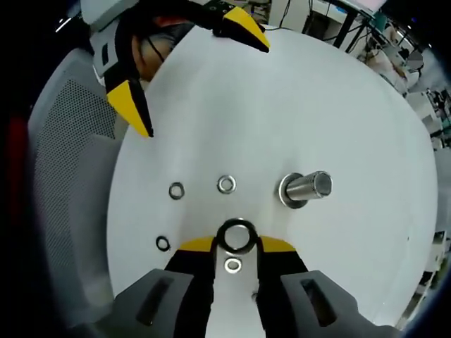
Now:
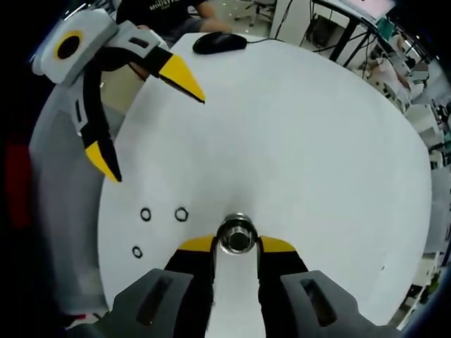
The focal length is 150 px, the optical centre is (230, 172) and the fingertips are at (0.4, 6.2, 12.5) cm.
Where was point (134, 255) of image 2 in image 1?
[159, 248]
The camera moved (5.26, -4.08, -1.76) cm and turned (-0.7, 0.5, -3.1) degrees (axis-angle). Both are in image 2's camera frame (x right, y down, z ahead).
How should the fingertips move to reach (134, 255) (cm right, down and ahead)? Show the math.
Same point in image 1: (159, 248)
Lens distortion: too large to triangulate
Depth by eye ~ 16.1 cm
Right of the camera ~ -14.0 cm
Down from the camera ~ 12.2 cm
From the fingertips = (right, down, depth) - fingertips = (-14.0, 12.2, 16.1) - (0.4, 6.2, 12.5) = (-14.4, 6.0, 3.6) cm
If I closed now, would that point be between the fingertips? no
